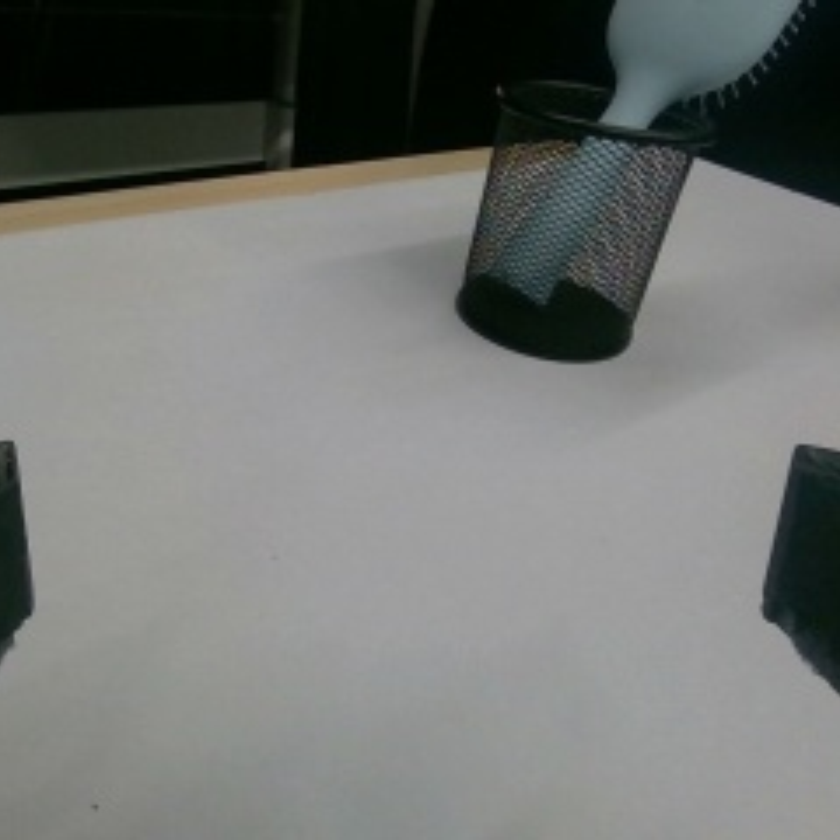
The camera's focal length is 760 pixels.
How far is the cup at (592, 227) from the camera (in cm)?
31.3
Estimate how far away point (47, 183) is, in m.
1.70
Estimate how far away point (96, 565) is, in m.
0.21
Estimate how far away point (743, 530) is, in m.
0.26
